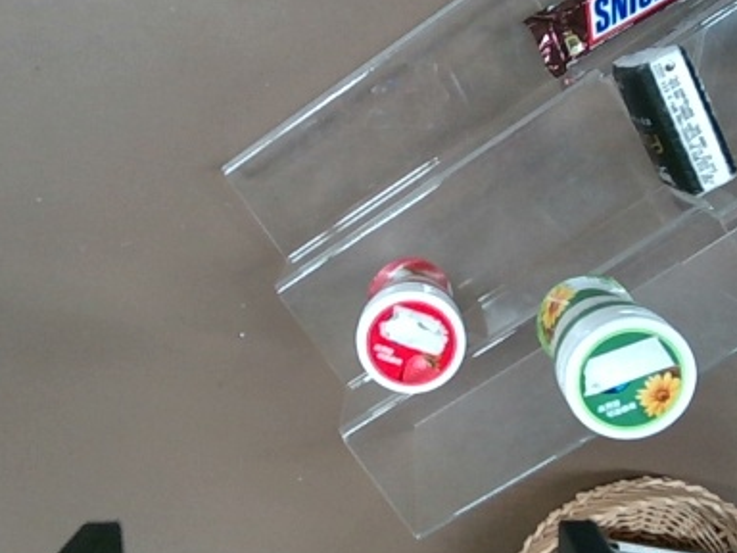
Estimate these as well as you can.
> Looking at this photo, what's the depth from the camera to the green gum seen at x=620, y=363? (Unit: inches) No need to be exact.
12
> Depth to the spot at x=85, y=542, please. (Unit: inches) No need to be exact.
5
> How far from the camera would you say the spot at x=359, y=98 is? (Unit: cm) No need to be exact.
51
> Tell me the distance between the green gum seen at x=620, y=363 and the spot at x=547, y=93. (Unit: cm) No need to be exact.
26
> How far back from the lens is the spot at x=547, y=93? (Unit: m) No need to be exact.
0.50
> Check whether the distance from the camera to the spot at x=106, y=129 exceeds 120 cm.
no
